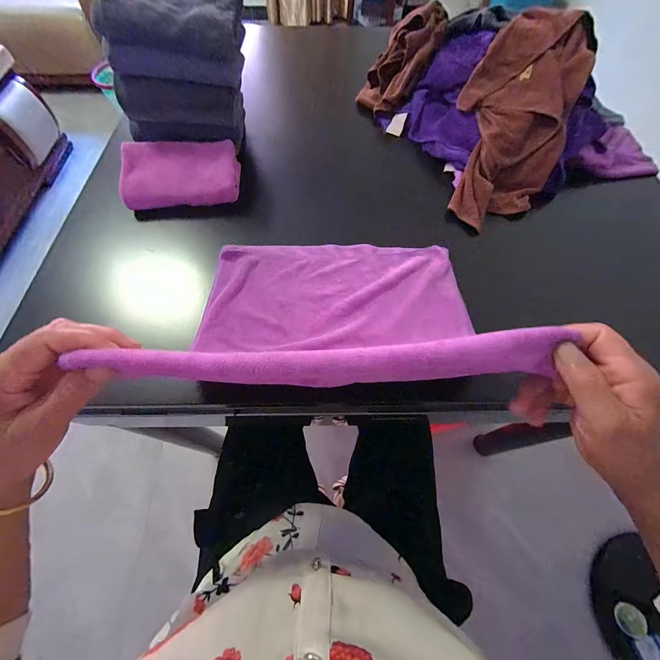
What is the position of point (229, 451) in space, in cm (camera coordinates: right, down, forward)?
(-17.8, 21.6, 52.3)

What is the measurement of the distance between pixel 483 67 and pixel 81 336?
0.67 metres

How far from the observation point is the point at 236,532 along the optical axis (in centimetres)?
42.5

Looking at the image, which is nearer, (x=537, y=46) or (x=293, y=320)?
(x=293, y=320)

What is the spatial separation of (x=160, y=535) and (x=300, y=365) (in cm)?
107.4

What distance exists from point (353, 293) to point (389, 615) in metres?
0.32

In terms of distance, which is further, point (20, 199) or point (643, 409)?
point (20, 199)

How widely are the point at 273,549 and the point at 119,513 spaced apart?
0.88m

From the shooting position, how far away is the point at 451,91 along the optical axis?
542mm

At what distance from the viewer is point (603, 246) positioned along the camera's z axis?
53.3 centimetres

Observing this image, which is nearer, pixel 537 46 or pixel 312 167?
pixel 537 46

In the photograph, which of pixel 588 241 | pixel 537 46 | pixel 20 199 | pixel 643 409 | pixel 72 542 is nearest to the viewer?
pixel 643 409

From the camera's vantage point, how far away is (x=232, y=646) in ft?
0.67

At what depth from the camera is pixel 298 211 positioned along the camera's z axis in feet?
8.14

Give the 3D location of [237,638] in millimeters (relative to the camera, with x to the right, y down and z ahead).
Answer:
(-65, 218, 209)

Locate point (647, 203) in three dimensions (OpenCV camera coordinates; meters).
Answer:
(0.519, -0.206, 0.482)

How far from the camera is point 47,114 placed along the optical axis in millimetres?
1430

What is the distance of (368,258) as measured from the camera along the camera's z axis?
1.396 feet

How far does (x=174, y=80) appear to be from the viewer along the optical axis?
451mm

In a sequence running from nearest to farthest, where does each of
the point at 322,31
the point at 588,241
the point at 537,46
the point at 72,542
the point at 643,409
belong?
the point at 643,409, the point at 537,46, the point at 588,241, the point at 72,542, the point at 322,31

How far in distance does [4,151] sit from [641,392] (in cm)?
216.0

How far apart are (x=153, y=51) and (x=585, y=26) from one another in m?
0.66

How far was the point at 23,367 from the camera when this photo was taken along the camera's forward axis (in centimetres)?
18.3
